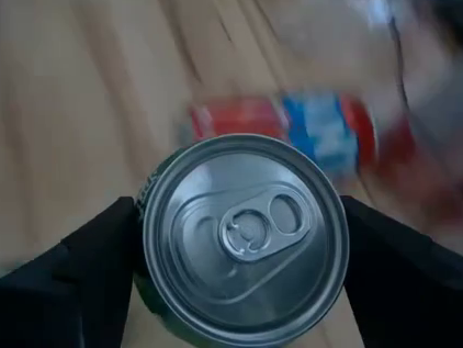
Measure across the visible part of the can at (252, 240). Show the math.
Physical size ≈ 5.2 cm
Edge pixels: (142, 240), (348, 240)
Size in pixels = 348 - 142 = 206 px
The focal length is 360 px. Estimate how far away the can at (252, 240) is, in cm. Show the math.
Depth = focal length * physical size / size in pixels = 360 * 5.2 / 206 = 9.1 cm
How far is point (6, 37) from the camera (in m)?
0.30
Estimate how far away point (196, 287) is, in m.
0.08
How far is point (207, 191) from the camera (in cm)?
9.3
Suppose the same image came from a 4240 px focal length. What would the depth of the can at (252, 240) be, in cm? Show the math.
Depth = focal length * physical size / size in pixels = 4240 * 5.2 / 206 = 107.0 cm
